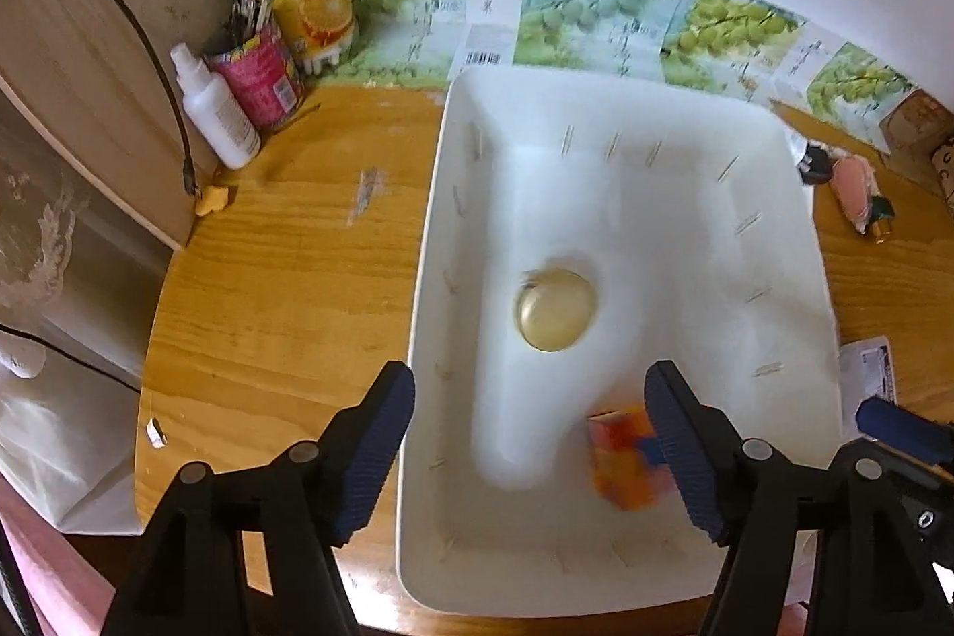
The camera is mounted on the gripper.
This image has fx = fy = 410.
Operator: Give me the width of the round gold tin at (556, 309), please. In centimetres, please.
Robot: 5.1 centimetres
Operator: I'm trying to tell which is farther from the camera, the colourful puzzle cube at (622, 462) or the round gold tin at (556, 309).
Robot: The round gold tin
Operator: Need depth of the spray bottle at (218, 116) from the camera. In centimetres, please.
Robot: 25.1 centimetres
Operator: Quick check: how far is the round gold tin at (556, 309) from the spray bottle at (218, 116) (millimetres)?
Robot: 306 millimetres
